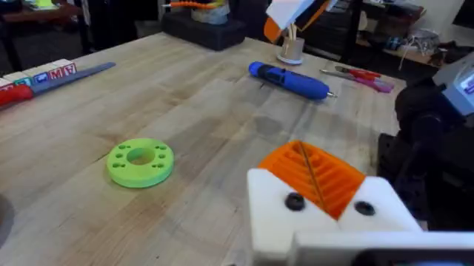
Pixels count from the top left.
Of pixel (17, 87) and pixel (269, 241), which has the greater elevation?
pixel (269, 241)
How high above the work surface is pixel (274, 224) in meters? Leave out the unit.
0.216
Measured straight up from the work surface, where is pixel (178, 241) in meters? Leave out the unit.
0.000
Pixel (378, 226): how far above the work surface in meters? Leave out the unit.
0.219
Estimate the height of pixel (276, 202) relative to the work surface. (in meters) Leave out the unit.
0.215
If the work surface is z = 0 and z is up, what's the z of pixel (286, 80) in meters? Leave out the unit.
0.026
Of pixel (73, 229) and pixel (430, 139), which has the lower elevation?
pixel (73, 229)
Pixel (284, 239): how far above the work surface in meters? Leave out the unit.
0.218
